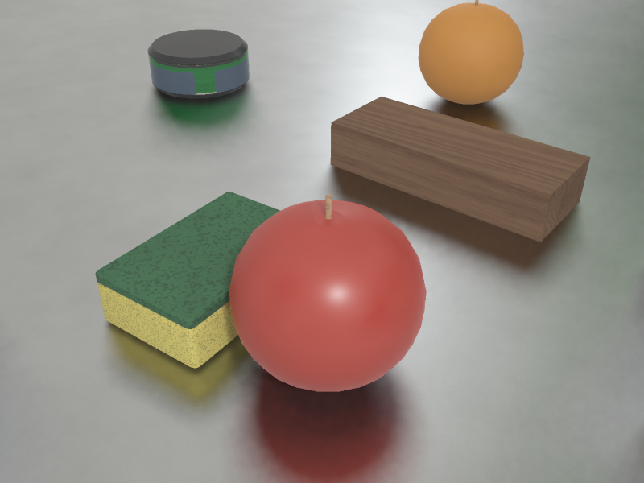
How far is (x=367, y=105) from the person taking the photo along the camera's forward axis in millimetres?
496

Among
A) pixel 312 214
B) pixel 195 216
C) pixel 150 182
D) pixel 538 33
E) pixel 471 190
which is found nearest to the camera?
pixel 312 214

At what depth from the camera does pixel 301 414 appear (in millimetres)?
297

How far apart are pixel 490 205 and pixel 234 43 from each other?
0.953ft

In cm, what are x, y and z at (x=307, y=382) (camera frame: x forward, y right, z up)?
(28.0, -0.6, -5.6)

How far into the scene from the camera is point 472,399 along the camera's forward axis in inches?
12.00

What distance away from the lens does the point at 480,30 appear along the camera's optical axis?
0.527m

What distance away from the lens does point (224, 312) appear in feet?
1.053

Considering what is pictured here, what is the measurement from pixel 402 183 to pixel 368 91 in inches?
6.86

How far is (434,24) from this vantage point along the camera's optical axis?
54.9 centimetres

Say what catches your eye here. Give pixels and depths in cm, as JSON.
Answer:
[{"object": "sponge", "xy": [183, 280], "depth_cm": 32.5}]

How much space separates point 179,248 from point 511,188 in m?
0.192

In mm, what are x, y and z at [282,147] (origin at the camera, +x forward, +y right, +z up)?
(510, -29, 68)

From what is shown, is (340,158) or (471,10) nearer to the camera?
(340,158)

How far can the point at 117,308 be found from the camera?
33.2cm

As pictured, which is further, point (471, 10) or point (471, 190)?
point (471, 10)

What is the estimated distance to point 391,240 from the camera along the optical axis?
281mm

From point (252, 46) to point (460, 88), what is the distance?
0.248 metres
